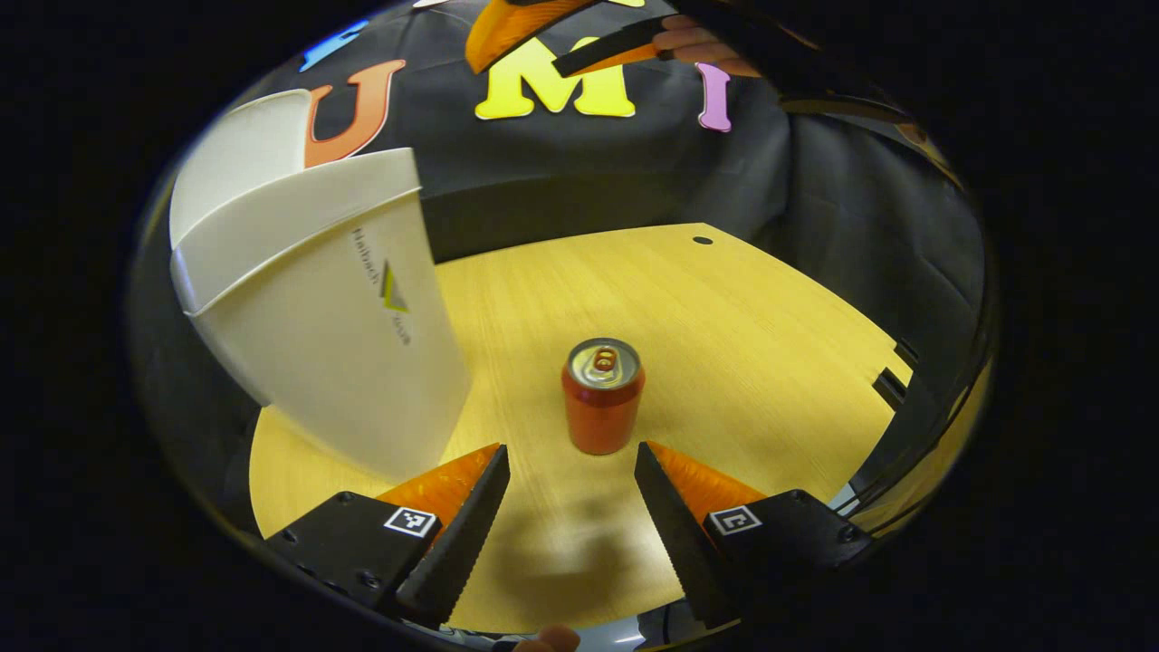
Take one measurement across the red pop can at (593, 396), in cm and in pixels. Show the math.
True span: about 5.1 cm
Edge pixels: (564, 396), (639, 396)
Span in pixels = 639 - 564 = 75 px
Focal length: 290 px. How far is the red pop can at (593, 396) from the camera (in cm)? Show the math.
Distance = focal length * true span / span in pixels = 290 * 5.1 / 75 = 19.7 cm
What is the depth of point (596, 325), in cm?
39.5
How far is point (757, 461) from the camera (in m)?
0.219
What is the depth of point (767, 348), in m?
0.342
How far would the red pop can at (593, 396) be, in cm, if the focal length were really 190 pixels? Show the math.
Distance = focal length * true span / span in pixels = 190 * 5.1 / 75 = 12.9 cm
